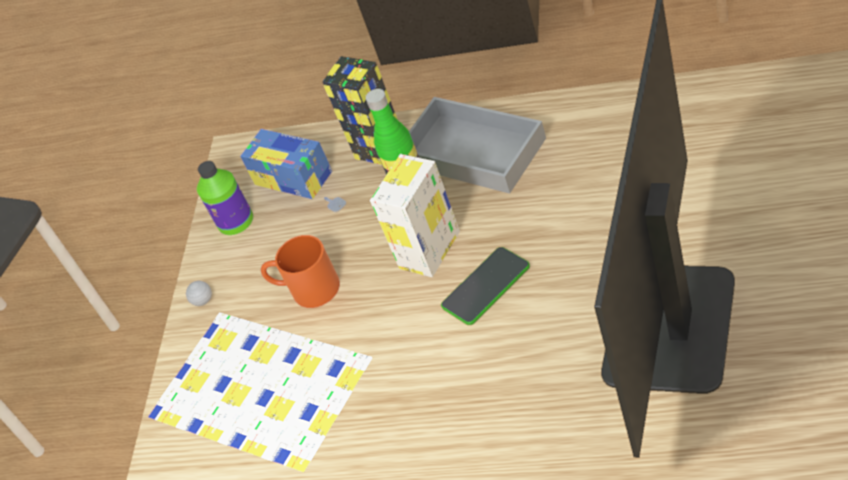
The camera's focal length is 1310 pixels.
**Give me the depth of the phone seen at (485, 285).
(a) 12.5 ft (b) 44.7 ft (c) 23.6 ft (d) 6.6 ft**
d

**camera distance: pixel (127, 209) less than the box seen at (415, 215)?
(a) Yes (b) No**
b

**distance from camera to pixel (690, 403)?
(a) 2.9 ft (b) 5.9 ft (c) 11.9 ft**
b

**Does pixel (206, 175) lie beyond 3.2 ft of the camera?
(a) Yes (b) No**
a

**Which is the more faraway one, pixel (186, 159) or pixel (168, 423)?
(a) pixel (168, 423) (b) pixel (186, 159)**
b

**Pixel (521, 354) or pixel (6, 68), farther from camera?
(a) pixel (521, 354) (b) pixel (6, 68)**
b

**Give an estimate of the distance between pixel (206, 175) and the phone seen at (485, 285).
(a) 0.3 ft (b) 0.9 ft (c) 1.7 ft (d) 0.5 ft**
c

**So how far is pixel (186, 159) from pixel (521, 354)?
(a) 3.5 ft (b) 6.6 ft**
b

